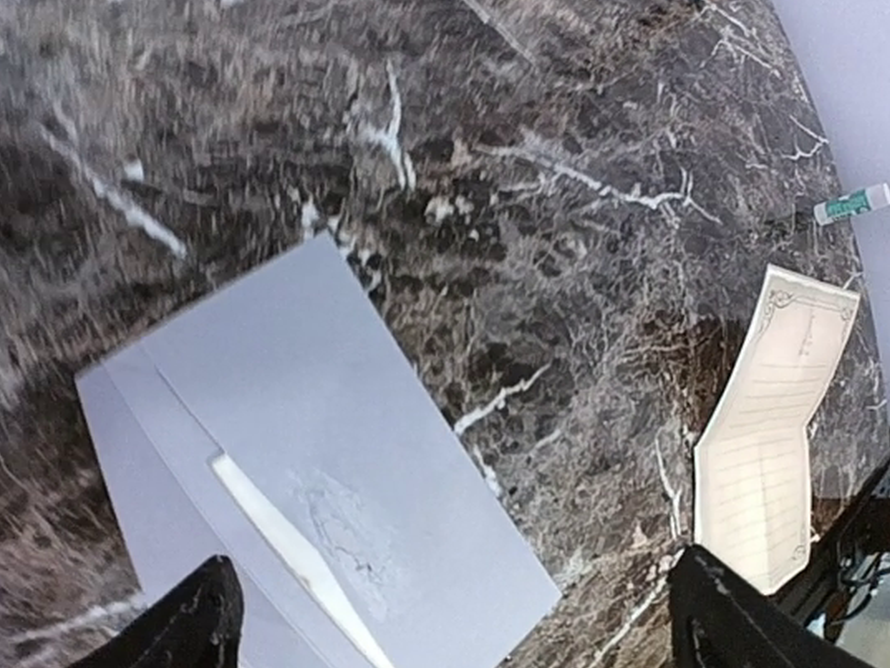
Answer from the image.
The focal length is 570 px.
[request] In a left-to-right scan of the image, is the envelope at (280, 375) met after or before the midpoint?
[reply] before
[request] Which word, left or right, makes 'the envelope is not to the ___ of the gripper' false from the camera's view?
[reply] left
